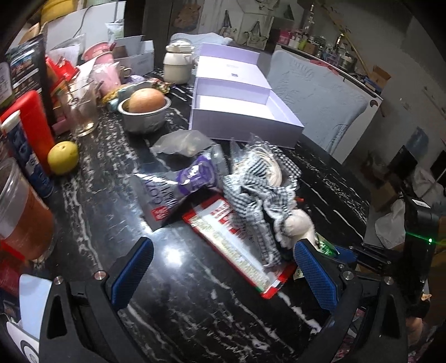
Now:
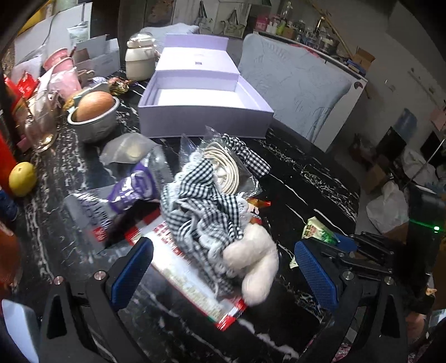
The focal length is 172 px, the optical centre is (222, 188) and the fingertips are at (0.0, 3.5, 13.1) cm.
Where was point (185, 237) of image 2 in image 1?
[255, 212]
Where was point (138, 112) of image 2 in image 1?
[184, 113]
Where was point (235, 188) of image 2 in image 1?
[279, 184]
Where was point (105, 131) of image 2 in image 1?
[155, 126]
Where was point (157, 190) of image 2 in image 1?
[217, 180]
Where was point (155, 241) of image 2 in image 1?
[212, 222]
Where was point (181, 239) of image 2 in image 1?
[251, 214]
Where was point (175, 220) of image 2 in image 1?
[242, 201]
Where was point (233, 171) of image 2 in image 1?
[277, 170]
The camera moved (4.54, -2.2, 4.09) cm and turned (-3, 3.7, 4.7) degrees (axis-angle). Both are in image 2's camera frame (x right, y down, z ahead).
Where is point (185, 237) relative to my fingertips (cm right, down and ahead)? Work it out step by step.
Match in image 1: (255, 212)
Lens distortion: small
Corrected for the turn = (255, 212) rotated by (3, -3.7, -4.7) degrees = (245, 200)
Shift in x = 245 - 185 = 60 px
Pixels from centre = 245 - 222 = 23 px
Depth = (focal length * move right - pixels from centre * move ahead) / shift = (172 * 4.54 - 23 * 4.09) / 60 = (780.88 - 94.07) / 60 = 686.81 / 60 = 11.4 cm
Right of the camera: about -2.6 cm
Down from the camera: about 3.4 cm
Offset = (right, down, depth) - fingertips = (-2.6, 3.4, 11.4) - (0.0, 3.5, 13.1) = (-2.6, -0.1, -1.7) cm
Between the fingers? maybe
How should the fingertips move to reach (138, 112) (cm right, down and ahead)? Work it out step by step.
Match in image 1: (184, 113)
Lens distortion: too large to triangulate
Estimated depth: about 21.1 cm
Right of the camera: about -12.2 cm
Down from the camera: about -11.2 cm
Offset = (right, down, depth) - fingertips = (-12.2, -11.2, 21.1) - (0.0, 3.5, 13.1) = (-12.2, -14.7, 8.0) cm
Between the fingers? no
